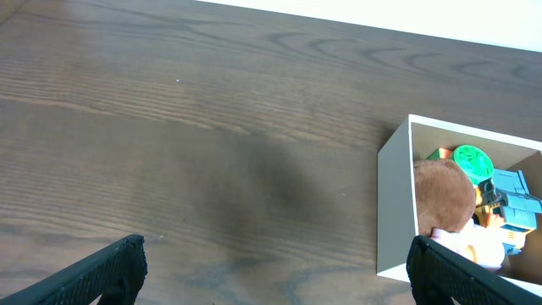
| which farther the point at (422, 146) vs the point at (415, 278) | the point at (422, 146) |
| more distant of the point at (124, 260) / the point at (454, 19) | the point at (454, 19) |
| true distance the point at (124, 260) to the point at (337, 30) | 0.63 meters |
| the point at (415, 278)–the point at (253, 24) distance | 0.60 meters |
| the point at (343, 77) z distance from camera | 0.53 meters |
